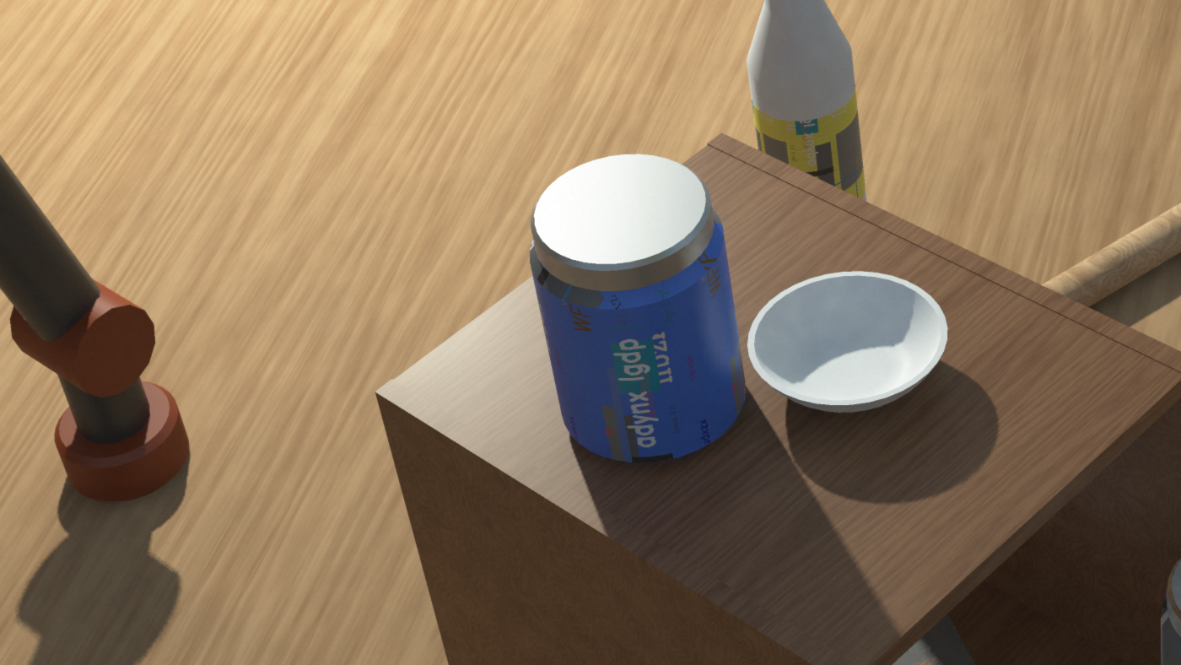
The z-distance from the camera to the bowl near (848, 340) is 1.20 metres.
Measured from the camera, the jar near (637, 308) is 1.10 metres away.
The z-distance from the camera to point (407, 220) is 1.68 metres.
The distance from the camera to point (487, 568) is 1.24 metres.
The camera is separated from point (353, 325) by 1.61 metres.
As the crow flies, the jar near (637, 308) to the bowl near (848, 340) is 0.14 metres.
